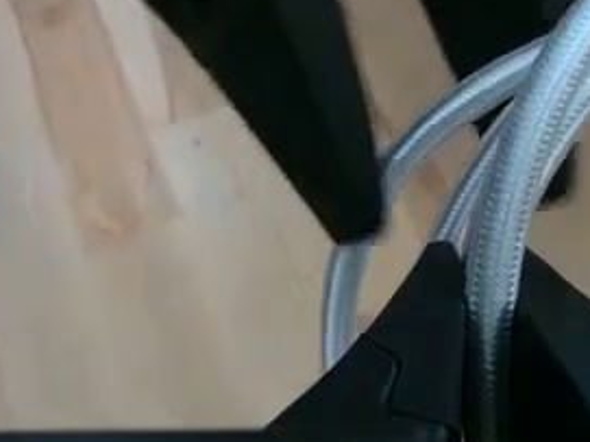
the spot at (x=519, y=214) z distance from camera (inches): 3.5
the spot at (x=227, y=218) observed depth (inches): 12.8
depth order the spot at (x=207, y=99) vs the spot at (x=103, y=395) - farther: spot at (x=207, y=99)
less depth (the spot at (x=310, y=31) vs the spot at (x=281, y=288)): spot at (x=310, y=31)
the spot at (x=236, y=318) camera range (inches): 12.0
